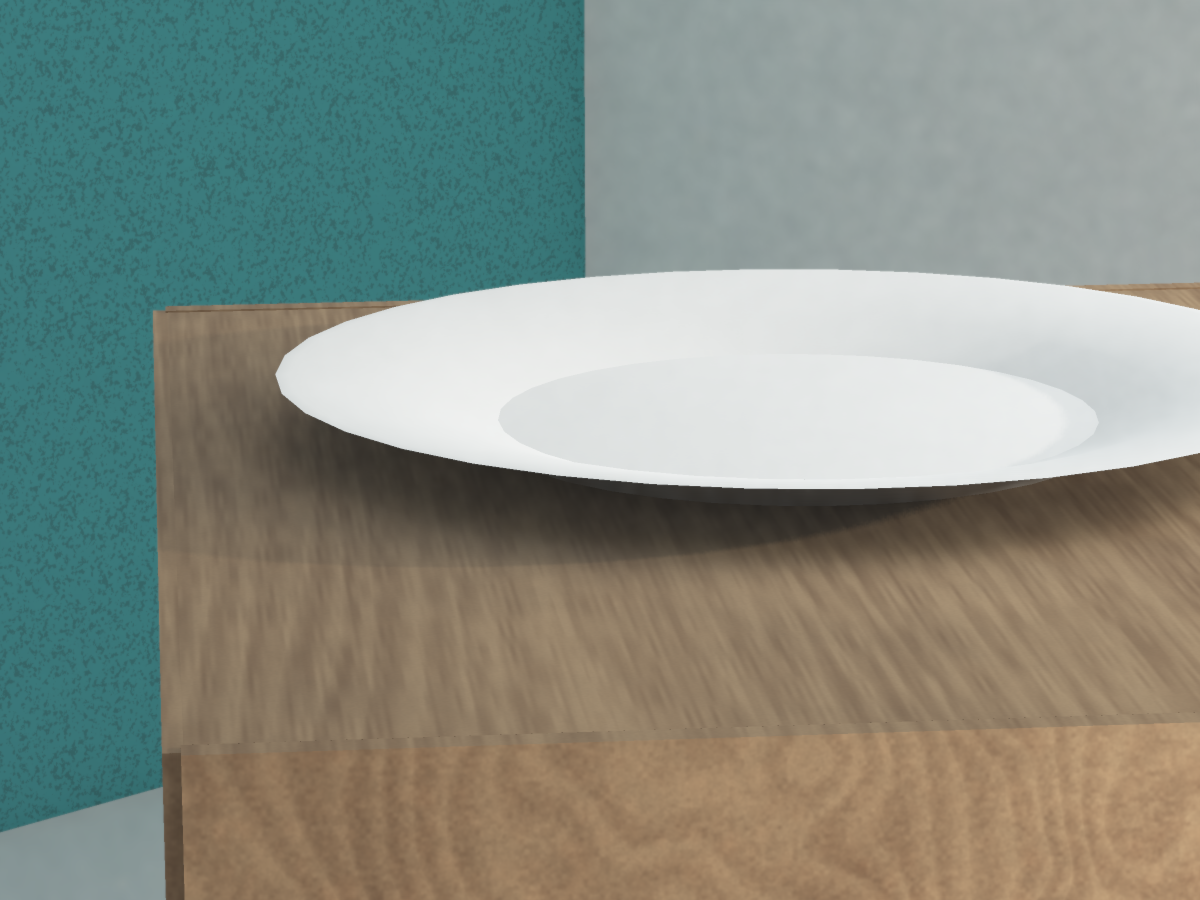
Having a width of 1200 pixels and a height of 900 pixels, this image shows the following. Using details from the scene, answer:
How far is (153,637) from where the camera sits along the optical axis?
15.546 feet

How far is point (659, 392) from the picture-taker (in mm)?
1111

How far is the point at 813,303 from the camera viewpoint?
46.48 inches

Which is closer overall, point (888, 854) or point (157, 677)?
point (888, 854)

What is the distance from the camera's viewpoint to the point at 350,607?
0.928 m

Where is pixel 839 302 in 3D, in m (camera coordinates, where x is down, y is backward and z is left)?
(-0.039, -1.181, -0.063)

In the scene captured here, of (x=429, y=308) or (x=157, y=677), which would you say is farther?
(x=157, y=677)

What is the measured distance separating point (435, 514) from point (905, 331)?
200 mm

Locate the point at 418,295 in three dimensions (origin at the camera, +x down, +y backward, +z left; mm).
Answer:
(-171, -4939, 200)

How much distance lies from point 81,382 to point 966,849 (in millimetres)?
3819

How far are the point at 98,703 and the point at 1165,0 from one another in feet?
4.349

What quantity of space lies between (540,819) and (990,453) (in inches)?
9.60

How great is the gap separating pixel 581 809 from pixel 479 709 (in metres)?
0.033

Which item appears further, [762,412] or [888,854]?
[762,412]

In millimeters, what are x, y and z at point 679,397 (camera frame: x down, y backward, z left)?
(-13, -1105, -20)

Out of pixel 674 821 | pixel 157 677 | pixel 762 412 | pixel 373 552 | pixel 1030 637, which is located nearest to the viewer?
pixel 674 821

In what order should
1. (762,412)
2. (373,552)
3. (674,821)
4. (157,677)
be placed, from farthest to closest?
(157,677)
(762,412)
(373,552)
(674,821)

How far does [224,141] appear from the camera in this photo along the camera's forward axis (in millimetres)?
4700

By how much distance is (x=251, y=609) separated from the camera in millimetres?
927

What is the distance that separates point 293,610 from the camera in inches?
36.44

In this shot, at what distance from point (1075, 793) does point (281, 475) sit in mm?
265

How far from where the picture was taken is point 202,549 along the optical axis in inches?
38.41

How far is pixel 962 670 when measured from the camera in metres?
0.880
